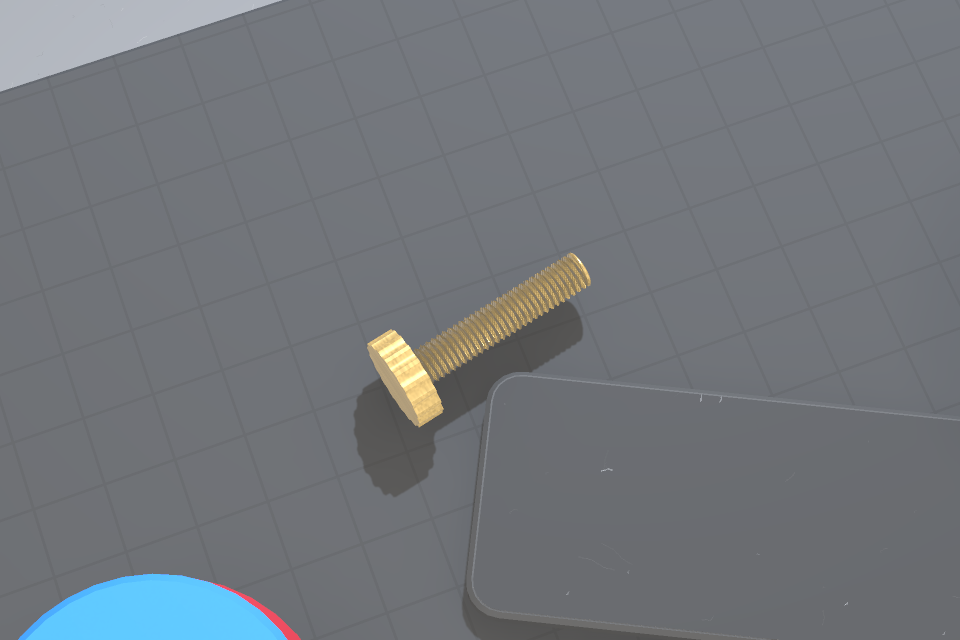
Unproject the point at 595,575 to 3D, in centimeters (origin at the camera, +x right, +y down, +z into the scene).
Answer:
(3.3, 7.3, 58.2)

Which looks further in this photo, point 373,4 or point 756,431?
point 373,4

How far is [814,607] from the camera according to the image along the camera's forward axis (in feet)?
1.899

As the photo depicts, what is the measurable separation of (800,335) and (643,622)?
103 millimetres

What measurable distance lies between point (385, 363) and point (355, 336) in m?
0.033

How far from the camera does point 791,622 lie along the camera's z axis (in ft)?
1.894

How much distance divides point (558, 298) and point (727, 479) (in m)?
0.073

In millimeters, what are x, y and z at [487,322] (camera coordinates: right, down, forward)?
(2, 1, 597)

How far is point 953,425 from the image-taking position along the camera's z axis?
1.960 ft

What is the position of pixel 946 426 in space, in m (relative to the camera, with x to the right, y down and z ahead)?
(0.137, 0.031, 0.597)

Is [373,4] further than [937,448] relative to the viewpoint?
Yes

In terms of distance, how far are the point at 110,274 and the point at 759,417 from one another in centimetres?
20.1

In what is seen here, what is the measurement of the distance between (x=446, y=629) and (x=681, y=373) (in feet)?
0.344

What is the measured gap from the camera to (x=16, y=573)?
59.0cm

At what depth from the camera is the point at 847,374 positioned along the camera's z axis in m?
0.612

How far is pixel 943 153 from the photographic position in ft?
2.089

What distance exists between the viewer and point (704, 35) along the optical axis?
65.1 cm

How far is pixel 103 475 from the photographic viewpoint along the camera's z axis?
0.600 metres

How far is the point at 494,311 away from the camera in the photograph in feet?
1.959

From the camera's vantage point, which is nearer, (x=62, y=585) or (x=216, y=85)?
(x=62, y=585)

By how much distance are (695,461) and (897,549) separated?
0.206 feet
